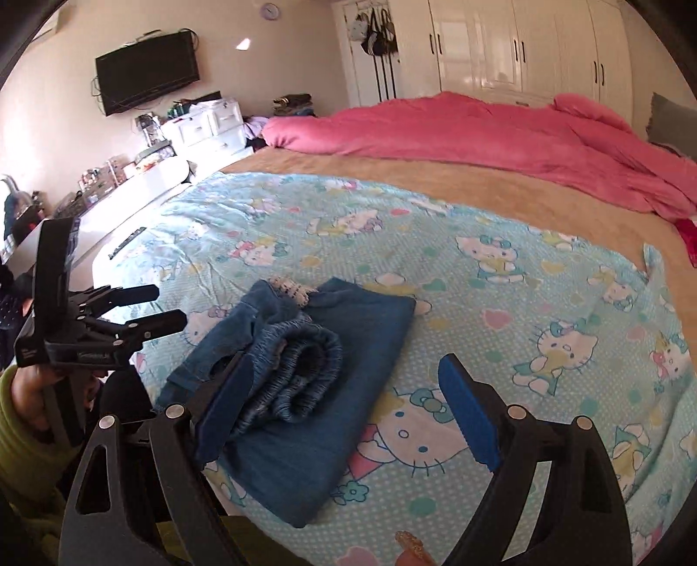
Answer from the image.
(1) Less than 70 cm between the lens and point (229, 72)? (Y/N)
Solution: N.
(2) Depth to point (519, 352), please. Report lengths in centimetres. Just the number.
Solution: 22.3
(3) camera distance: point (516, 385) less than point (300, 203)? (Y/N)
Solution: Y.
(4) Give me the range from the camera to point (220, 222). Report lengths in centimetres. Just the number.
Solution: 54.3
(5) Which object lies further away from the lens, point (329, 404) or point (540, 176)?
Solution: point (540, 176)
